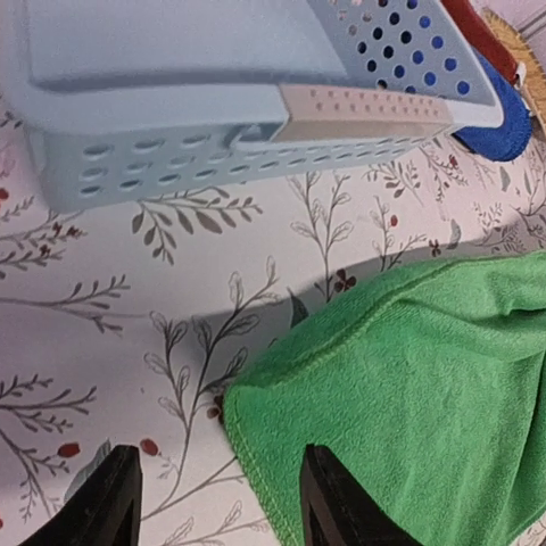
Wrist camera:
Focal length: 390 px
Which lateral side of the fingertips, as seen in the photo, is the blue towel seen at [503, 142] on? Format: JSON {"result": "right"}
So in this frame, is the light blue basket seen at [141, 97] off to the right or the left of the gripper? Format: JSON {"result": "left"}
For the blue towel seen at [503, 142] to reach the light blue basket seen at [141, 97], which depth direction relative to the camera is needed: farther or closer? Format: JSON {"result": "closer"}
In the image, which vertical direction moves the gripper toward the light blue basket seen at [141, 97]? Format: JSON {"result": "up"}
